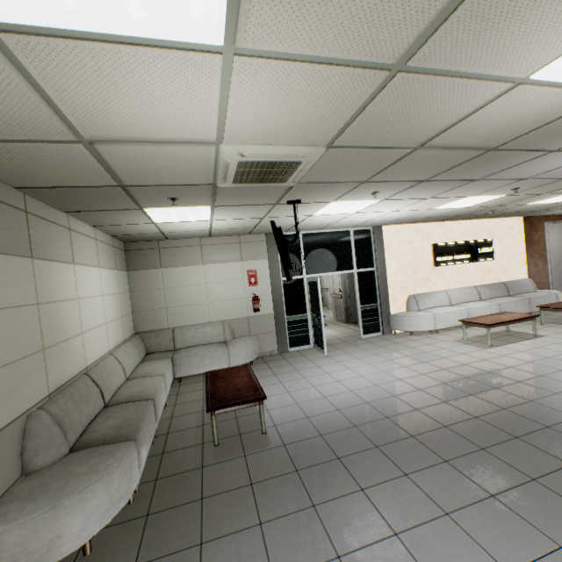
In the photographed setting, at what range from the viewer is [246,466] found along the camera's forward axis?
321 cm

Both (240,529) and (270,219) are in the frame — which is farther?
(270,219)

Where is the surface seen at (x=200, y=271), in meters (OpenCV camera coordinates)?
(-2.06, -0.24, 7.19)

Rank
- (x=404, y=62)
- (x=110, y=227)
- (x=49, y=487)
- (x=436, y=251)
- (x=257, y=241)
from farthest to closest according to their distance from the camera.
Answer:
(x=436, y=251), (x=257, y=241), (x=110, y=227), (x=49, y=487), (x=404, y=62)

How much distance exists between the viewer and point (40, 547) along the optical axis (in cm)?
206

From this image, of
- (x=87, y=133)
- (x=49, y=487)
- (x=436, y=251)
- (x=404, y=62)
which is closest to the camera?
(x=404, y=62)

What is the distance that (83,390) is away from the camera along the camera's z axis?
3.45 meters

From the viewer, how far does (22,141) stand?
2.04 metres

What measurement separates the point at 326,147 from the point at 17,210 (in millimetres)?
3175

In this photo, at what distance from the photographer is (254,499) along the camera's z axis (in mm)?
2732

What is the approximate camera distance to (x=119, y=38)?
4.25 feet

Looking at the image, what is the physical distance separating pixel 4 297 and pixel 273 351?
5870mm

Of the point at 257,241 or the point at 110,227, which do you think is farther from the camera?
the point at 257,241

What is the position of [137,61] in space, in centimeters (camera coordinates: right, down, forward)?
(-72, -111, 142)

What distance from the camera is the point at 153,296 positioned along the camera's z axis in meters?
6.89

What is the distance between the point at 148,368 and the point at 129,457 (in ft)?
9.03

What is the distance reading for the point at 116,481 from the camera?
8.32 feet

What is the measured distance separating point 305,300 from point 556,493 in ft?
19.4

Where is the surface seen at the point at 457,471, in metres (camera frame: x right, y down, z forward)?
(1.77, 1.91, 2.80)

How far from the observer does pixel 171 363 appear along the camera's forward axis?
5.98 m

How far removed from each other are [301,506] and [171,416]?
2865 mm

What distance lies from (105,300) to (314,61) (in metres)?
5.12

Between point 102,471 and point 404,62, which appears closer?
point 404,62
